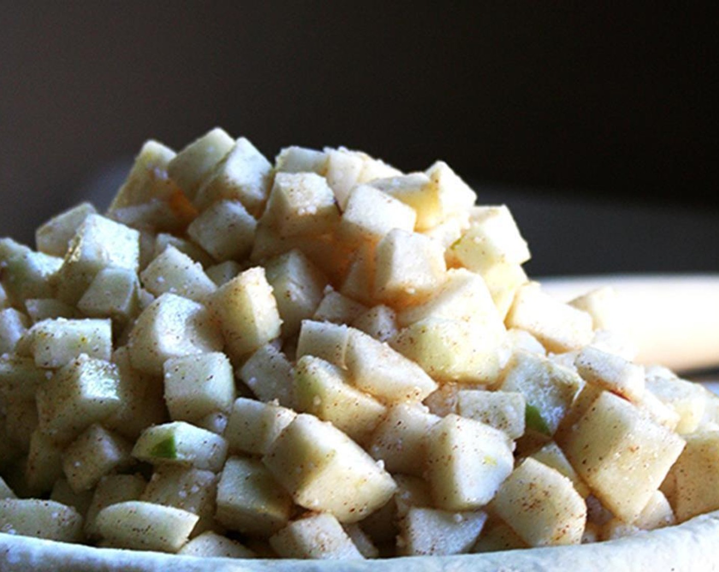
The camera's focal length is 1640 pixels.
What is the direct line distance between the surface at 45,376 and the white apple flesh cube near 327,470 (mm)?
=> The distance is about 63 mm.
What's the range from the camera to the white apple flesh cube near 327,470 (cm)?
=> It's about 26.2 cm away.
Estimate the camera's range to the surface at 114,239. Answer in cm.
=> The depth is 31.8 cm.
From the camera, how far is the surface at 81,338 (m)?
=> The camera is 0.294 m from the surface at 81,338.
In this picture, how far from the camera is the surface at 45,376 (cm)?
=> Its depth is about 29.7 cm.
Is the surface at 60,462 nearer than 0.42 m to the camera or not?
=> yep
